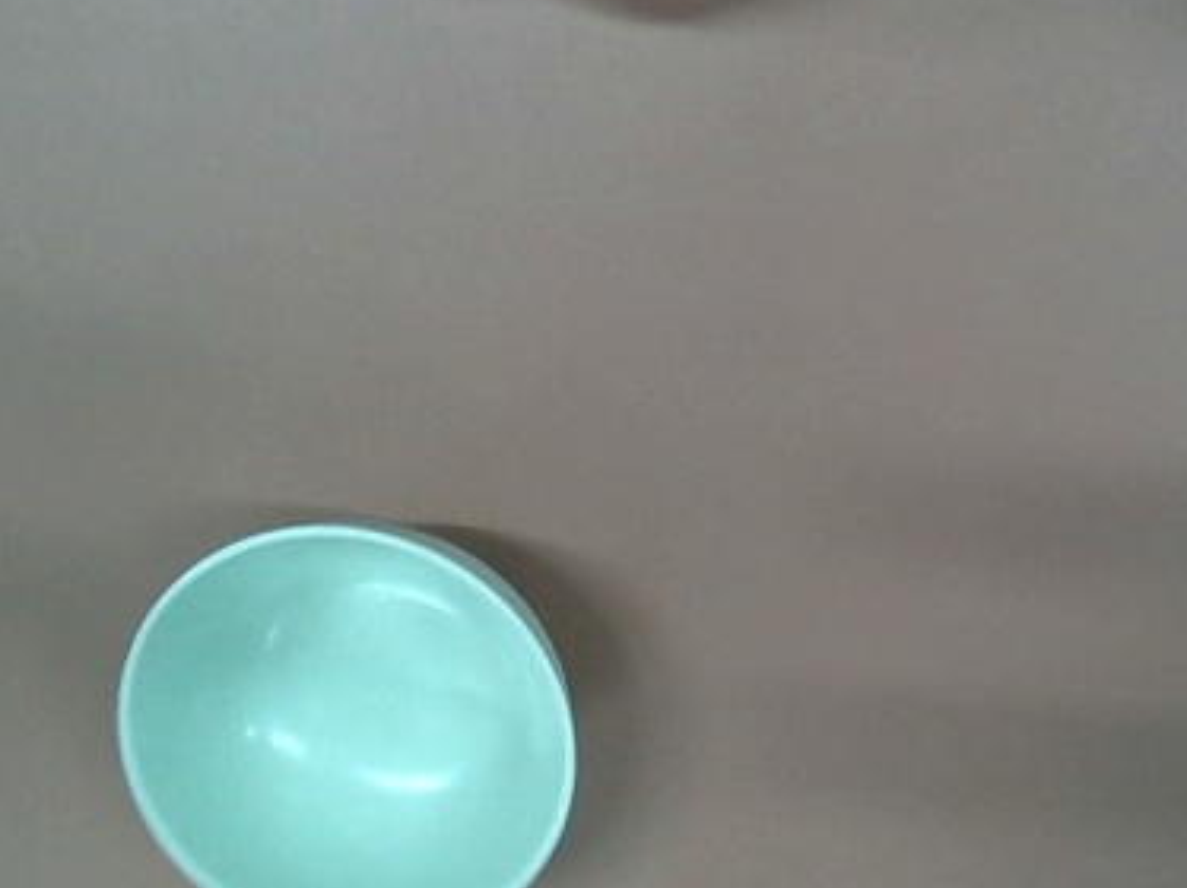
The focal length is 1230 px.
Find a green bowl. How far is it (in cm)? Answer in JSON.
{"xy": [344, 696], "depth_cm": 40.9}
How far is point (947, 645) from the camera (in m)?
0.40
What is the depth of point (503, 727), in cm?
40.7
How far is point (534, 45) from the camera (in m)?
0.36
